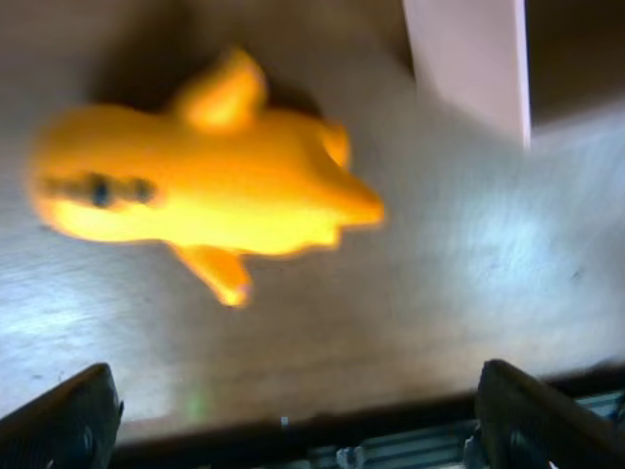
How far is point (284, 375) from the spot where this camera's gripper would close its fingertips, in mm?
226

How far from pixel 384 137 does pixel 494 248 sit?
0.354 feet

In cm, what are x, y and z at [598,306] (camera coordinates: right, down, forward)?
(20.7, 5.2, 30.8)

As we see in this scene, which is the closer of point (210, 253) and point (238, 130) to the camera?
point (238, 130)

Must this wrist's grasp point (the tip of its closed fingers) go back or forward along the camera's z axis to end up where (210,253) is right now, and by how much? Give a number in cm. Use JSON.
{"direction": "forward", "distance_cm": 9.1}

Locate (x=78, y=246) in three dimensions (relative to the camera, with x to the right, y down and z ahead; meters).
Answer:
(-0.135, 0.007, 0.239)

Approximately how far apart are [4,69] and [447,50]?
0.195 metres

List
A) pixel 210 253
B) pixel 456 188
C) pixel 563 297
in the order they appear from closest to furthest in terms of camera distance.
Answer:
pixel 210 253 → pixel 456 188 → pixel 563 297

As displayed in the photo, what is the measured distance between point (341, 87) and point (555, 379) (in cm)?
29.7

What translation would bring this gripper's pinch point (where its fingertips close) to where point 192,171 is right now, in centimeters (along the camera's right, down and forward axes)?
(-4.3, -5.8, 6.7)

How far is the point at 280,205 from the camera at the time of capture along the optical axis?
16.8 centimetres

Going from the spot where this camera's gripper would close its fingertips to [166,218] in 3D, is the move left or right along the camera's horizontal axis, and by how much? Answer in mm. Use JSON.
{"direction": "left", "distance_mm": 55}

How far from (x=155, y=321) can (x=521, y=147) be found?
0.805 feet

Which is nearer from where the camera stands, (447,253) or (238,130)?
(238,130)

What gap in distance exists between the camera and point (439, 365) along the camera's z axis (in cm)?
32.2

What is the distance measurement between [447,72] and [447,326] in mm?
191

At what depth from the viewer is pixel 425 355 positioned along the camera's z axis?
315mm

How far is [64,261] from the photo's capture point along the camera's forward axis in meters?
0.243

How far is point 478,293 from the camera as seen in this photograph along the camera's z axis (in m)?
0.290

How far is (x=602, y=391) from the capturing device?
0.358 m

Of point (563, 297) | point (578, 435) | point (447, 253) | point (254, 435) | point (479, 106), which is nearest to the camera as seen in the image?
point (578, 435)

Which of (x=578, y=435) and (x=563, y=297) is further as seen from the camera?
(x=563, y=297)

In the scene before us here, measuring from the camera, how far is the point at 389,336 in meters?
0.301

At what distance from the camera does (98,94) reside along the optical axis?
0.655ft

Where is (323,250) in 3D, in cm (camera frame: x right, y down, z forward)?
(0.7, 1.0, 25.8)

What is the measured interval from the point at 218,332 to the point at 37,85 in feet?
0.576

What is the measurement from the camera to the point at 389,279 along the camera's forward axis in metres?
0.275
